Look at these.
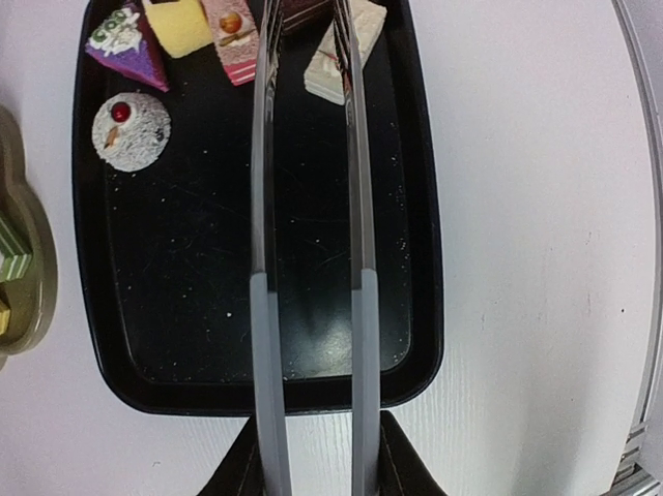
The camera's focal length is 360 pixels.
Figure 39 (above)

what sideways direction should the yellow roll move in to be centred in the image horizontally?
Right

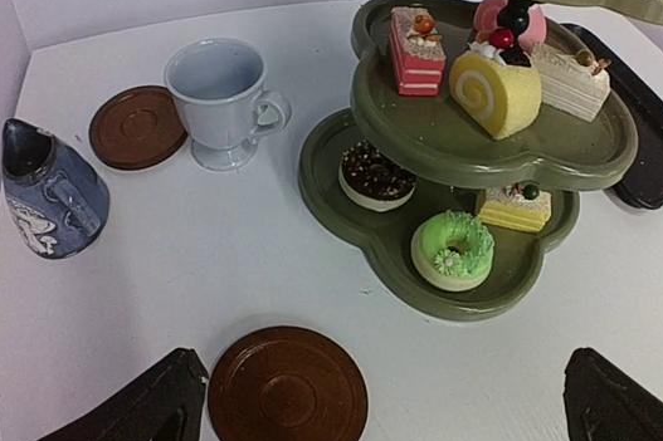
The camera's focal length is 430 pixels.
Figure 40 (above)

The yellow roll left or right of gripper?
Right

